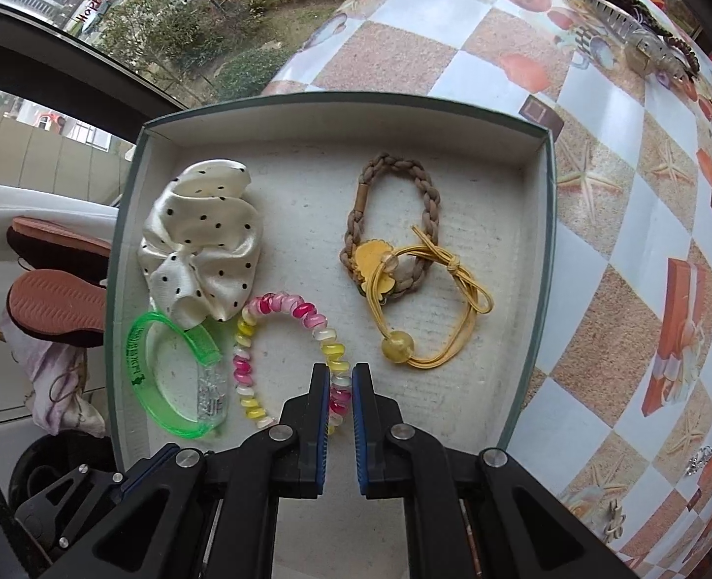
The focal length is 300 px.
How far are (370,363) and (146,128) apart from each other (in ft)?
0.597

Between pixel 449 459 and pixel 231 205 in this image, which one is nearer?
pixel 449 459

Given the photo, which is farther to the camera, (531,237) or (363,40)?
(363,40)

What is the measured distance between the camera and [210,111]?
121mm

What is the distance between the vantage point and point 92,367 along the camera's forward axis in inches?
14.78

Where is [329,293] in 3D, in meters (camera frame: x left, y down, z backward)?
(0.012, 0.002, -0.137)

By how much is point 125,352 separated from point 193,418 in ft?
0.195

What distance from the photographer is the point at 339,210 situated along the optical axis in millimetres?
137

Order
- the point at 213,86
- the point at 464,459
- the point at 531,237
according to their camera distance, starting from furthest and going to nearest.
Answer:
the point at 213,86 → the point at 531,237 → the point at 464,459

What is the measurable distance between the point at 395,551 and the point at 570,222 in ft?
0.676

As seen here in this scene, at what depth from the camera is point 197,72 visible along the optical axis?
1683 mm

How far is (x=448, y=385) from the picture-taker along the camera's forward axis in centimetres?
12.7

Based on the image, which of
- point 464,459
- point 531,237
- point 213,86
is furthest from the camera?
point 213,86

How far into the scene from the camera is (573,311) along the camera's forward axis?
0.119 meters

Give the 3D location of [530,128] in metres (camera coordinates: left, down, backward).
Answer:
(-0.068, -0.062, -0.091)

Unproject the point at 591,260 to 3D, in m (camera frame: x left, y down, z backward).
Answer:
(-0.118, -0.015, -0.117)

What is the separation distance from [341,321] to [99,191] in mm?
3126

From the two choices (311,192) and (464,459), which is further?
(311,192)

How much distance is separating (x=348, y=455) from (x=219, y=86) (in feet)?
6.794

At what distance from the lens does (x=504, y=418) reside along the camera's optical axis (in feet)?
0.321

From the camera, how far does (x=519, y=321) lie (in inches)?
4.27

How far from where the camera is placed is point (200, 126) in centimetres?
13.1

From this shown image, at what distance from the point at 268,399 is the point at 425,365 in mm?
80
